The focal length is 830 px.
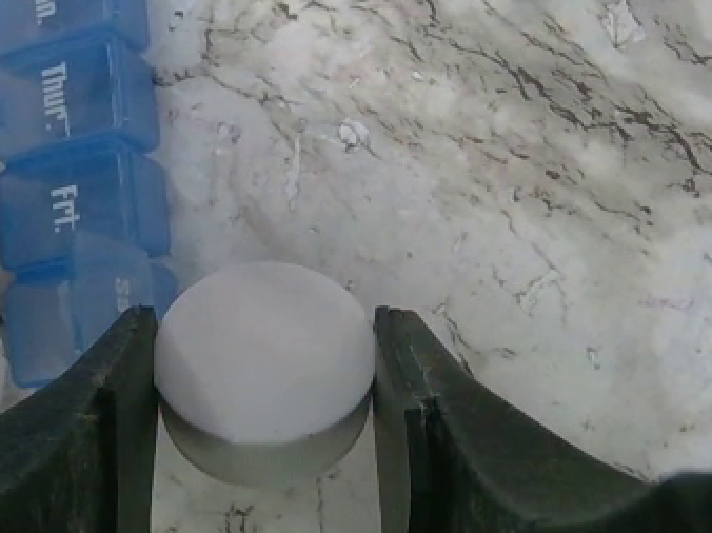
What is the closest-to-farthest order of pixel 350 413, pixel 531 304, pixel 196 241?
1. pixel 350 413
2. pixel 531 304
3. pixel 196 241

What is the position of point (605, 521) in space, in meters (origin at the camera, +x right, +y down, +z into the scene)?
(0.013, 0.013, 0.045)

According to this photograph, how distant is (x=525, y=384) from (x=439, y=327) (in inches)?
0.92

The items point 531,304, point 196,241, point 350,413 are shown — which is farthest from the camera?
point 196,241

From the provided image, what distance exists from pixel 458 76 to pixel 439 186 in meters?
0.027

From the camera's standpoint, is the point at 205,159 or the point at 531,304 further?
the point at 205,159

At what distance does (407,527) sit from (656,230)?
0.119 meters

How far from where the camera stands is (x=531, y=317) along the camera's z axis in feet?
0.634

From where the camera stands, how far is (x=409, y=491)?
9.0 cm

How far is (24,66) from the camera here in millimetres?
204

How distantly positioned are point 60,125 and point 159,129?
2.7 cm

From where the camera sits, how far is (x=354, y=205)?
205mm

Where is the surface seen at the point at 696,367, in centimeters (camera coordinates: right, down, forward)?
(7.3, 2.2, 18.5)

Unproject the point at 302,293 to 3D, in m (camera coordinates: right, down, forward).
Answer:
(-0.009, 0.005, 0.144)

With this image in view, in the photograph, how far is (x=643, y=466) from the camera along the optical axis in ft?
0.607

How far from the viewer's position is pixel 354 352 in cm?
13.7

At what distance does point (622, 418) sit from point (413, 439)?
0.110m

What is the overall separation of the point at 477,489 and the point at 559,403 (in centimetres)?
12.3

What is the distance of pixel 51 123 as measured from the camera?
0.201 meters

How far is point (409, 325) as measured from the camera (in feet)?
0.435

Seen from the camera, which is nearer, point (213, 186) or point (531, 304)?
point (531, 304)

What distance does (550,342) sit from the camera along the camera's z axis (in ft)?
0.629

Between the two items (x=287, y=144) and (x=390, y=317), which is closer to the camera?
(x=390, y=317)
